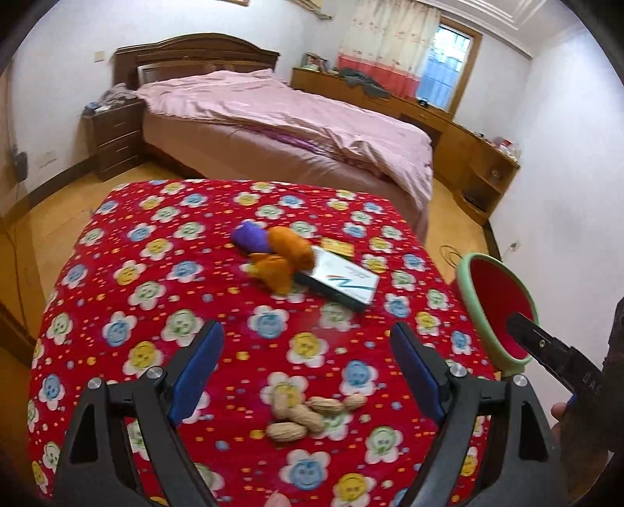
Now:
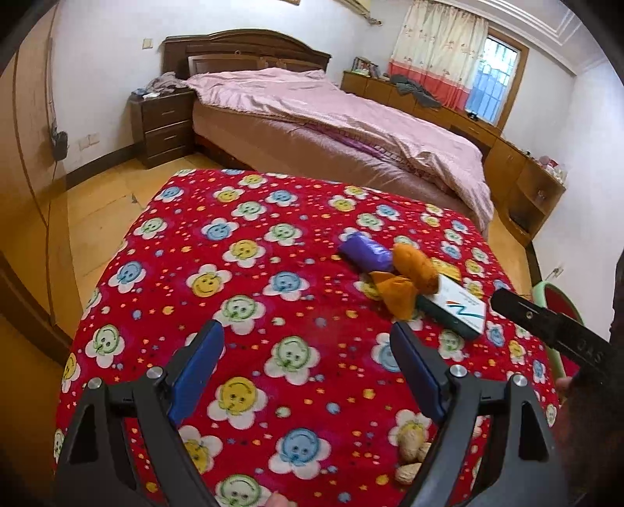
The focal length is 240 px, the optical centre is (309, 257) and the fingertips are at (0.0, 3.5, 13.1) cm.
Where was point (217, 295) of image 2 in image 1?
[134, 282]
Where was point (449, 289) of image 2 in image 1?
[332, 264]
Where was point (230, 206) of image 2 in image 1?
[151, 212]
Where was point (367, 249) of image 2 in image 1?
[251, 235]
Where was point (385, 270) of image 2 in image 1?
[264, 251]
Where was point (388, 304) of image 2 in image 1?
[266, 280]
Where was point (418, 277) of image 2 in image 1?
[289, 254]
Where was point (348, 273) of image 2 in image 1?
[238, 257]
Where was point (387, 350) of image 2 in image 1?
[263, 319]
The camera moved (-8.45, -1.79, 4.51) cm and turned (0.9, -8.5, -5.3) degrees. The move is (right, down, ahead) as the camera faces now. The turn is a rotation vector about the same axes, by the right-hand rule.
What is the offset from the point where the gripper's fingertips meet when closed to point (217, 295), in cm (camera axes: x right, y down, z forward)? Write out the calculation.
Match in image 1: (134, 282)
Lens distortion: too large to triangulate
Depth ≈ 19.7 cm
Right of the camera ≈ -8.0 cm
Down from the camera ≈ 3.2 cm
From the fingertips = (right, down, depth) - fingertips = (-8.0, 3.2, 19.7) - (0.0, 3.5, 13.1) = (-8.0, -0.3, 6.6) cm
Is that point where the fingertips would close? no
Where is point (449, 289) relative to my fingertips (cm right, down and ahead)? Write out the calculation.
Match in image 1: (332, 264)
Lens distortion: too large to triangulate
Depth ≈ 22.7 cm
Right of the camera ≈ 15.3 cm
Down from the camera ≈ 3.5 cm
From the fingertips = (right, down, depth) - fingertips = (15.3, 3.5, 22.7) - (0.0, 3.5, 13.1) = (15.3, 0.0, 9.6) cm
Is that point where the fingertips would close? no
